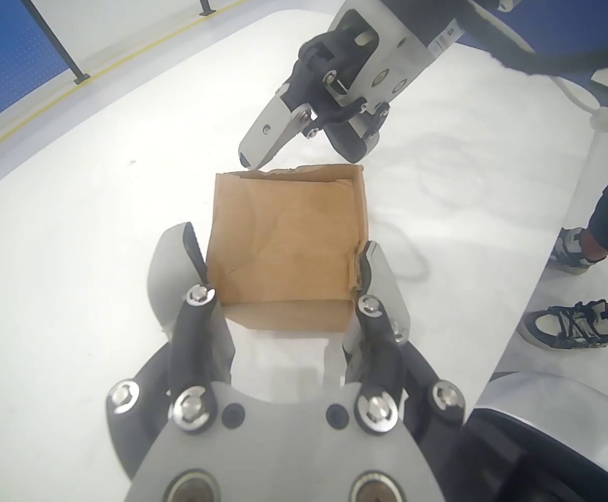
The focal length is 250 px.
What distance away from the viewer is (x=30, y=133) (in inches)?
66.48

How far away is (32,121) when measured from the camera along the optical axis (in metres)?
1.77

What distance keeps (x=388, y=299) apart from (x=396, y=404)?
0.142 feet

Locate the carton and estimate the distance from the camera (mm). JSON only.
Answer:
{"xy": [288, 217], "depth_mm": 132}

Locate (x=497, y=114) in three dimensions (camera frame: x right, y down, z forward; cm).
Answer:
(22.6, -15.8, 28.0)

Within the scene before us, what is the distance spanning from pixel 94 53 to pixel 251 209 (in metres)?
3.20

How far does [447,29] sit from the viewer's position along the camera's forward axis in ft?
0.39

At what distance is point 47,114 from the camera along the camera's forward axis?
1785mm

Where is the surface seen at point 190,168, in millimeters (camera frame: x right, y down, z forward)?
(-135, -98, 281)

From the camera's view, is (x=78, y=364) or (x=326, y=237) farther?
(x=78, y=364)

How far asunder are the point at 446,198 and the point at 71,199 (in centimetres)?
42.6

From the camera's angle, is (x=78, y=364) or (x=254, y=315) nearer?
(x=254, y=315)

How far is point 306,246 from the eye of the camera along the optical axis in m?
0.12

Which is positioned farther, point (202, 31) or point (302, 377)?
point (202, 31)

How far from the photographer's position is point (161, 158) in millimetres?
295

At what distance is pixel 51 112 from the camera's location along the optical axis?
179.4 centimetres

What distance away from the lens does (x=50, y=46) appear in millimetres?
1682

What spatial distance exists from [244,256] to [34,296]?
0.26 meters
